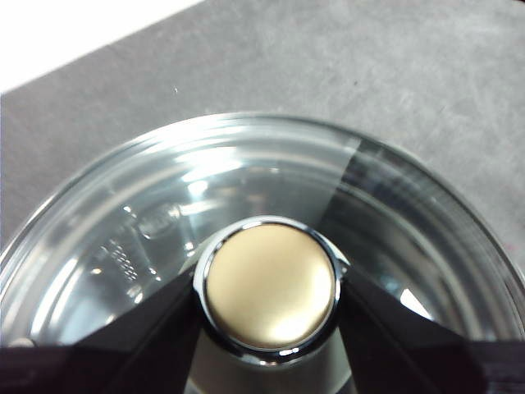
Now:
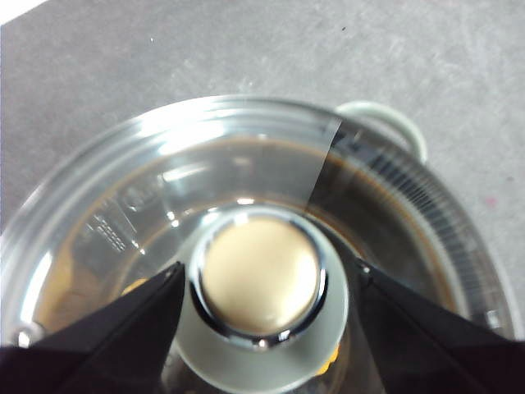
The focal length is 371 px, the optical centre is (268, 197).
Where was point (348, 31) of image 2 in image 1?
[360, 85]
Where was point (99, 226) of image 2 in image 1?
[114, 252]
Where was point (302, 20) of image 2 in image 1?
[316, 75]
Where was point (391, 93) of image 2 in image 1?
[402, 142]
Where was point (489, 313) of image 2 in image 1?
hidden
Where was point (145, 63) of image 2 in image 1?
[169, 110]
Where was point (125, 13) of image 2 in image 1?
[153, 67]
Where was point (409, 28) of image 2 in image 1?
[418, 83]
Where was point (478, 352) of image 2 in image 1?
on the gripper
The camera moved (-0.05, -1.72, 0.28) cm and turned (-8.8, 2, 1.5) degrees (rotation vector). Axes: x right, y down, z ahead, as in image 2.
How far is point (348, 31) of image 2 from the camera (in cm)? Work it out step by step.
Same point in image 1: (360, 85)
Lens distortion: small
With the camera's turn undone = (360, 85) rotated by (8.8, -2, -1.5) degrees = (348, 18)
Disparity in y = 18 − 31 = -13 px
Pixels from centre = 18 − 197 = -179 px
Depth = (focal length × move down − pixels from centre × move ahead) ÷ disparity = (371 × (-1.72) − (-179) × 0.28) ÷ (-13) = (-638.12 − (-50.12)) ÷ (-13) = -588 ÷ (-13) = 45.2 cm
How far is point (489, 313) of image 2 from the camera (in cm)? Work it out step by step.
Same point in image 1: hidden, so can't triangulate
Depth ≈ 18.4 cm
